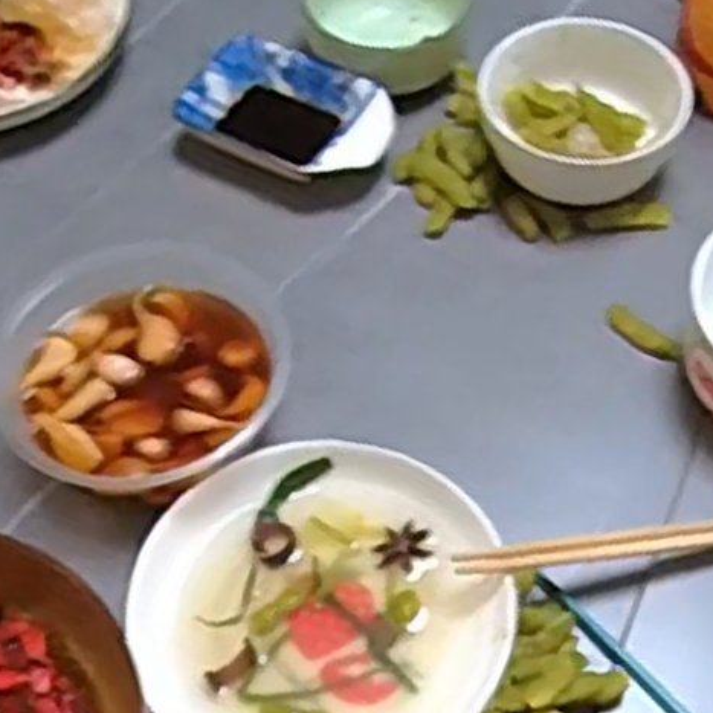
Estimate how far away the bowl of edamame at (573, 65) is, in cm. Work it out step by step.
Edges: (478, 105), (694, 105)
Physical size ≈ 13.0 cm
Size in pixels = 694 - 478 = 216 px
Focal length ≈ 1220 px
Distance = focal length × physical size / size in pixels = 1220 × 13.0 / 216 = 73.4 cm
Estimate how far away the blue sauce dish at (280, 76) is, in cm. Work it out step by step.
Edges: (194, 76), (386, 152)
Physical size ≈ 12.6 cm
Size in pixels = √((386 - 194)² + (152 - 76)²) = 206 px
Distance = focal length × physical size / size in pixels = 1220 × 12.6 / 206 = 74.6 cm
